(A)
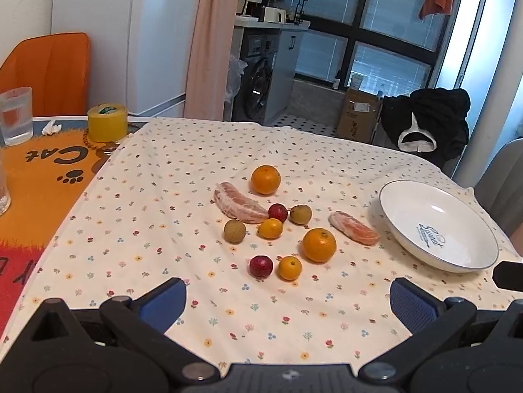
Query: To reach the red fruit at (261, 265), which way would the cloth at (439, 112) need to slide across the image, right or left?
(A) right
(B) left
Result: B
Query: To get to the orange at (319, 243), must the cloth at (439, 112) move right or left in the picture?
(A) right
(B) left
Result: B
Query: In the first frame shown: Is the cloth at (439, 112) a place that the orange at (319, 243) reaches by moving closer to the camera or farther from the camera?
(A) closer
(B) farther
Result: B
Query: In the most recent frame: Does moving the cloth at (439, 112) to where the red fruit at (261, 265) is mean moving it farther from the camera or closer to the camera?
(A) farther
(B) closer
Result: B
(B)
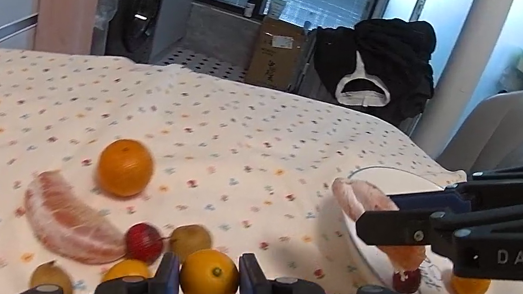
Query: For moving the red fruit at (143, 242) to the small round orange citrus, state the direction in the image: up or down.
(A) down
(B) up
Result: B
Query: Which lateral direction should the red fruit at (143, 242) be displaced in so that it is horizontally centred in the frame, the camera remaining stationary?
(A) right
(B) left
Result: A
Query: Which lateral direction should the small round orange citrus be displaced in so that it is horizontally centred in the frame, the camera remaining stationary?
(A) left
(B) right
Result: B
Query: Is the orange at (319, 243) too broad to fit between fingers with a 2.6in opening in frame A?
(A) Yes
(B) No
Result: B
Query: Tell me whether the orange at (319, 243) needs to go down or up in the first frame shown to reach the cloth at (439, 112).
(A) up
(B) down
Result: A
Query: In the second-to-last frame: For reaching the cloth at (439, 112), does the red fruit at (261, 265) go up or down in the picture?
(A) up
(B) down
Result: A
